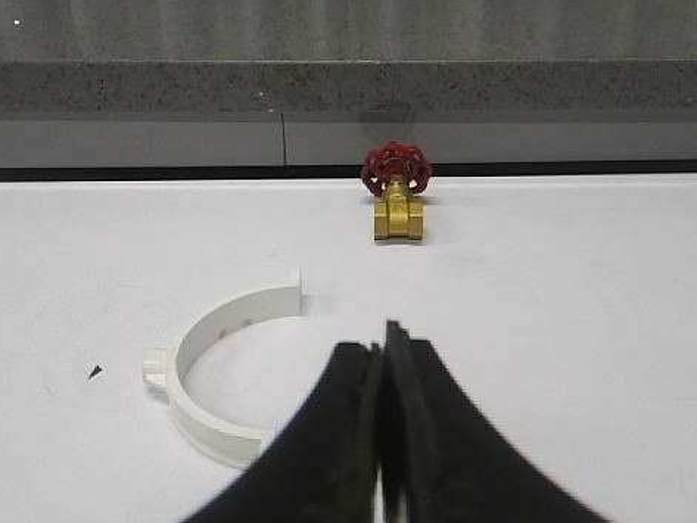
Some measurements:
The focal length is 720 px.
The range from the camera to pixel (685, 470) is 32.1 cm.
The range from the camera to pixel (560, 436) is 34.1 cm.
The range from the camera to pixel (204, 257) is 48.7 cm.
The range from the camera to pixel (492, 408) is 35.8 cm.
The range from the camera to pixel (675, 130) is 56.9 cm.
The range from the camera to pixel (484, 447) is 8.6 cm.
